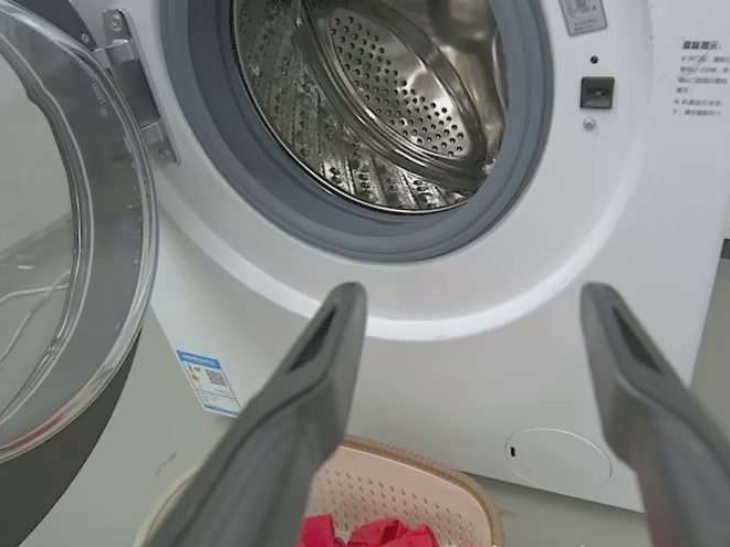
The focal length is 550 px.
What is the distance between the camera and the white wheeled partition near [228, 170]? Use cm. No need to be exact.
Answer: I don't see any white wheeled partition in this image.
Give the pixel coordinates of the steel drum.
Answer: [381, 63]
